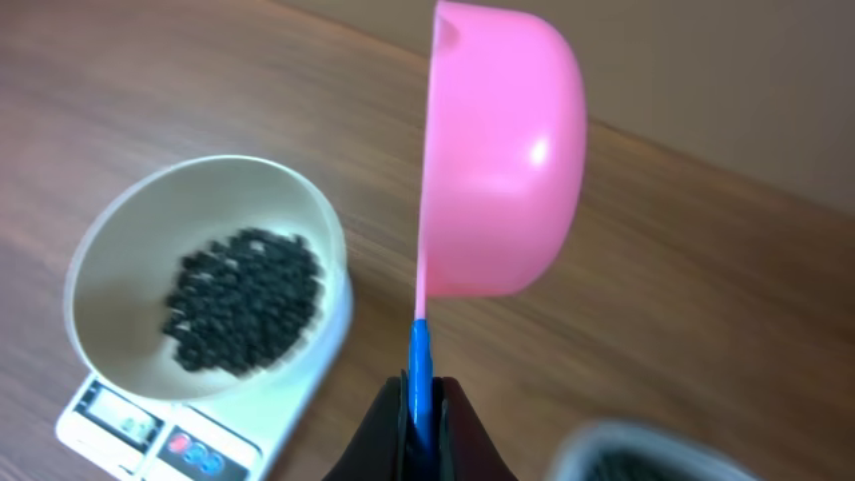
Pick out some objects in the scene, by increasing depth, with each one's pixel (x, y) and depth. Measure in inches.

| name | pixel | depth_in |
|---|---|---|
| white bowl | [119, 277] | 11.5 |
| white kitchen scale | [241, 436] | 11.9 |
| black beans | [238, 303] | 12.2 |

